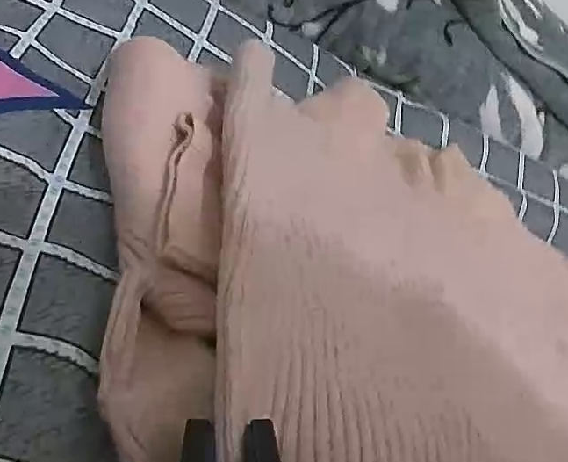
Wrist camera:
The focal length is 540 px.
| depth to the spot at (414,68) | 43 centimeters |
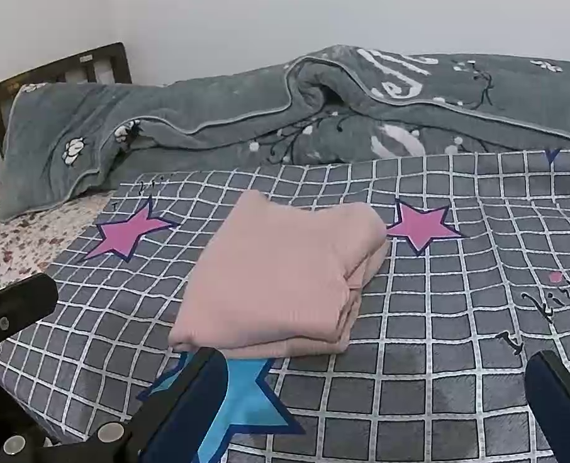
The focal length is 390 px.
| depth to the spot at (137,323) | 43 centimeters |
